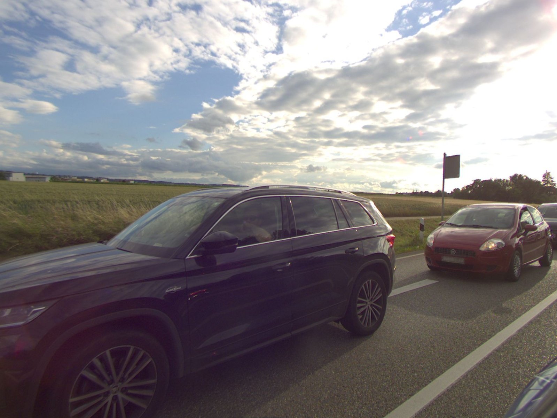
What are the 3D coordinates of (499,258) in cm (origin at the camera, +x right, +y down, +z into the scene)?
(404, 88, 647)

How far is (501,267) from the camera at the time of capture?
652 cm

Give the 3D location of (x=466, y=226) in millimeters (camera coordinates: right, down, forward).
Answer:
(3919, 356, 7351)

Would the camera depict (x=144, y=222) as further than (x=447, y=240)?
No

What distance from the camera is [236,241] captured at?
3.62 metres

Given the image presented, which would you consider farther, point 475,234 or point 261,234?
point 475,234

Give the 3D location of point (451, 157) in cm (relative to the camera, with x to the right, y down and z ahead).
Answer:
(799, -231, 1626)

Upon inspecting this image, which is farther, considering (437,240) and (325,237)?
(437,240)

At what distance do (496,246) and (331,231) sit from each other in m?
4.67

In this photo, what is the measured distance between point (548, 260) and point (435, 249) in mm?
3376

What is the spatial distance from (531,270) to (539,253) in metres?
0.45

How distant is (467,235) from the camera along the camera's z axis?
22.6 feet

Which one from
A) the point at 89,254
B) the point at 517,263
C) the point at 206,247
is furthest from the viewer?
the point at 517,263

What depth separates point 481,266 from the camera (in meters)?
6.54

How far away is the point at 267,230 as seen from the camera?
3252mm

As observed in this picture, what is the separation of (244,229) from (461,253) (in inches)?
214

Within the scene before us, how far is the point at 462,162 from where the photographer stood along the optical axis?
615 inches

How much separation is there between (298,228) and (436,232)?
5251mm

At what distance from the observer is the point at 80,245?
3.12 m

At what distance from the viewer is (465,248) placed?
6.73 metres

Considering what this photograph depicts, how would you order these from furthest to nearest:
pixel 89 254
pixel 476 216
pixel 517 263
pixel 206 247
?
1. pixel 476 216
2. pixel 517 263
3. pixel 206 247
4. pixel 89 254

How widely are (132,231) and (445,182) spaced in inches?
624

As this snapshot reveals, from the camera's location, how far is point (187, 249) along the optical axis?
4232 millimetres
